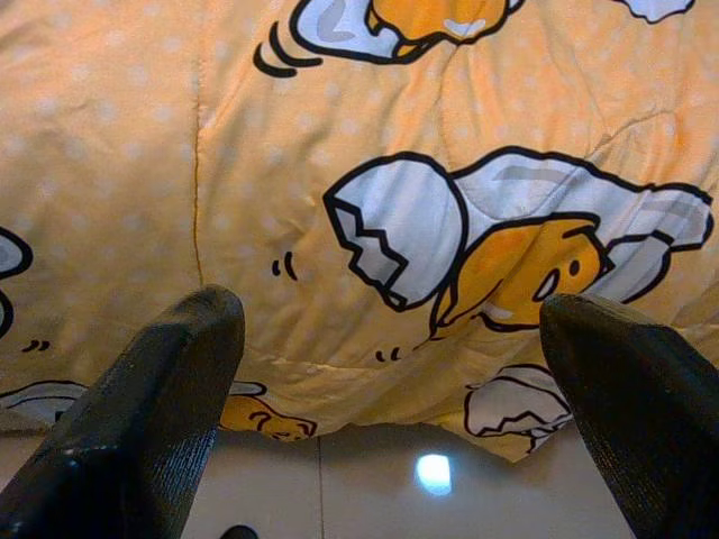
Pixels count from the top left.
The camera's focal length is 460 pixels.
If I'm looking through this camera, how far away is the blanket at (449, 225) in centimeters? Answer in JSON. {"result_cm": 31.2}
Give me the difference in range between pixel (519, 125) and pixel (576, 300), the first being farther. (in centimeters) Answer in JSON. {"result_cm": 22.2}
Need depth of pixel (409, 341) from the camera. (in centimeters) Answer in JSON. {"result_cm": 37.7}
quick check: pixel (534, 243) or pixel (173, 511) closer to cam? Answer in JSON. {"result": "pixel (173, 511)"}
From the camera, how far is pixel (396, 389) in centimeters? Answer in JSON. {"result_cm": 47.0}
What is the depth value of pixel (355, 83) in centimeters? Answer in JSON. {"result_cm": 28.9}
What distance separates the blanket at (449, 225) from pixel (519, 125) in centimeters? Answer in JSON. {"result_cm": 8.8}
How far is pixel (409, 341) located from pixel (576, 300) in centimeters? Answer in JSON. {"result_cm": 28.6}
